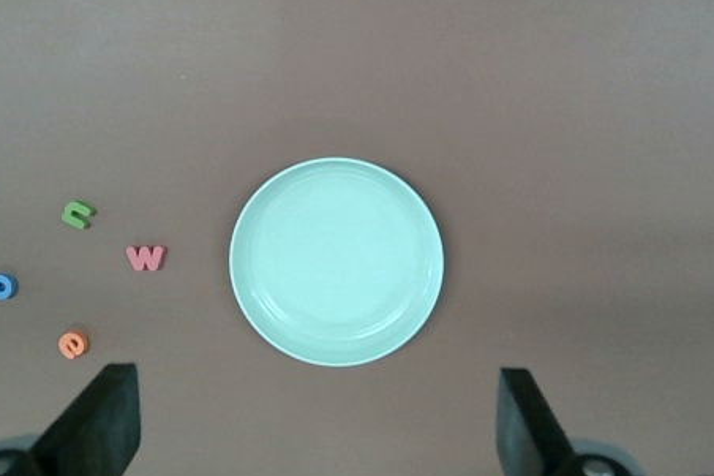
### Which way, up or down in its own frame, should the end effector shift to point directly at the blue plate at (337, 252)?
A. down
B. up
A.

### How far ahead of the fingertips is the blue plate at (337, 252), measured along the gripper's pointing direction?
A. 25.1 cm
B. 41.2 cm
B.

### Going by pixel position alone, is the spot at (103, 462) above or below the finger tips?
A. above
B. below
B.

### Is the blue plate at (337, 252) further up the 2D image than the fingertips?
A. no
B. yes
B.

